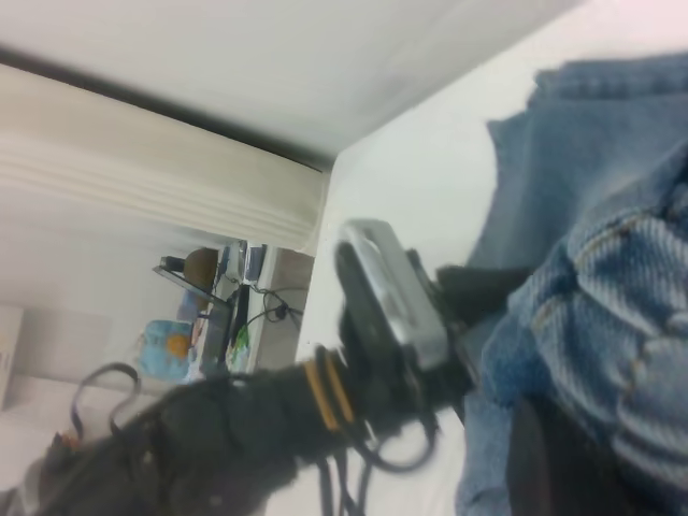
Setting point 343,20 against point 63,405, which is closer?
point 343,20

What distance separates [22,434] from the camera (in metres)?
2.31

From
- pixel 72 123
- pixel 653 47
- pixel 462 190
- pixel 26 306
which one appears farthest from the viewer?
pixel 26 306

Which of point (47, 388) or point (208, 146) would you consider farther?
point (47, 388)

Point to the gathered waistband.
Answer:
[633, 313]

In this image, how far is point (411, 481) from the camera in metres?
0.57

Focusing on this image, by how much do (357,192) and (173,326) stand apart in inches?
60.24

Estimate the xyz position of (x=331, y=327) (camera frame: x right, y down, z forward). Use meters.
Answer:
(-0.010, 0.082, 0.843)

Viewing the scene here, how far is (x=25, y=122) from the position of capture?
0.84m

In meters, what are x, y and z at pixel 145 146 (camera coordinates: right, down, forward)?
(-0.266, -0.162, 0.903)

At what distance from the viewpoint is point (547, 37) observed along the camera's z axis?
508 millimetres

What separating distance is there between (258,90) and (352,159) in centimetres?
16.1

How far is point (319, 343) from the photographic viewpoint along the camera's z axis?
34.45 inches

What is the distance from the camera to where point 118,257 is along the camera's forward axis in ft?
7.51

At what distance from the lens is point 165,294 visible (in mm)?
2365

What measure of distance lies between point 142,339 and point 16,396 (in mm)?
491

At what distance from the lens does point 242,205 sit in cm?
96.9

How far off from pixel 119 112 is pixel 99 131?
38 mm
